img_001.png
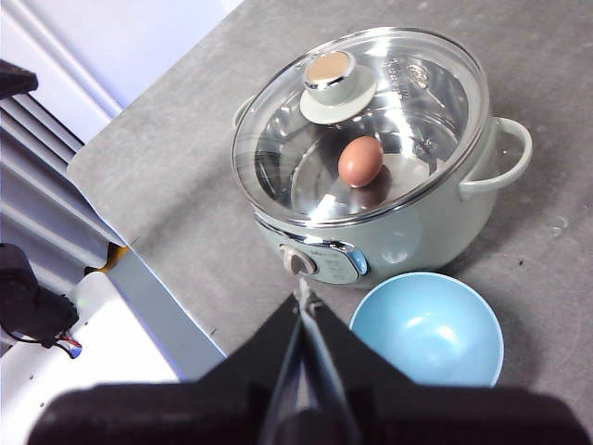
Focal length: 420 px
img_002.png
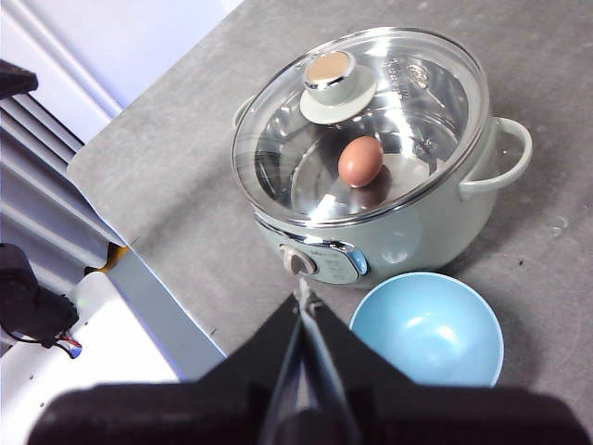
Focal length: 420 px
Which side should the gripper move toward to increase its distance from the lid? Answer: left
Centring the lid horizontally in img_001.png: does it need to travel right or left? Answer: left
